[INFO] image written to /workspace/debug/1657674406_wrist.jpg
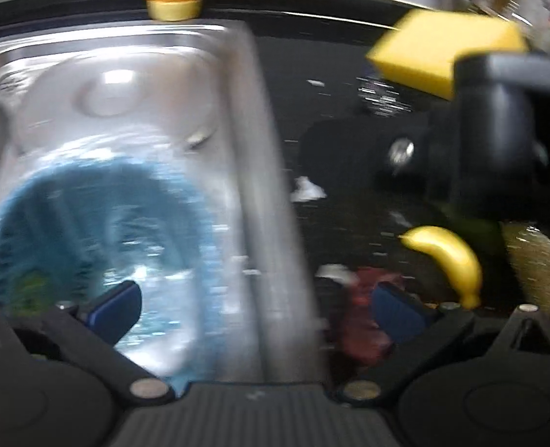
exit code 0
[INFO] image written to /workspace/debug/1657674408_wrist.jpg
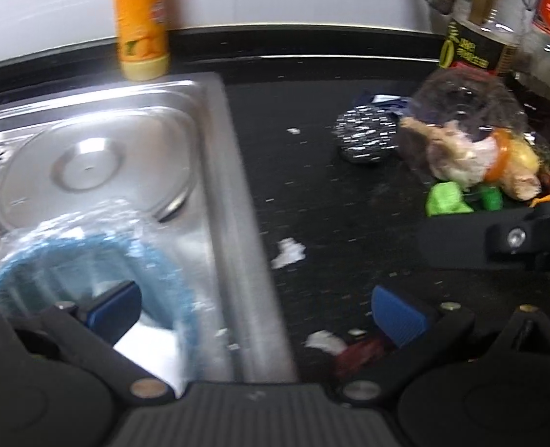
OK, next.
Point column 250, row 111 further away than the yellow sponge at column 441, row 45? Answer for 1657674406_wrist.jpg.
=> yes
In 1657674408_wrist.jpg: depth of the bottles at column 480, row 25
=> approx. 34.1 cm
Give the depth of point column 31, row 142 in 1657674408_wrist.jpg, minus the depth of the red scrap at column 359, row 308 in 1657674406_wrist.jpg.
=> 10.9 cm
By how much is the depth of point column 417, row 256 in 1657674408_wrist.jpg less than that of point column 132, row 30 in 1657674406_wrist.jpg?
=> 9.5 cm
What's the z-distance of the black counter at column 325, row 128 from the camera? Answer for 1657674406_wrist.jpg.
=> approx. 30.3 cm
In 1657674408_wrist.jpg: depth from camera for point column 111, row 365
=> approx. 6.7 cm
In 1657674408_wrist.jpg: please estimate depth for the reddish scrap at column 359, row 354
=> approx. 19.6 cm
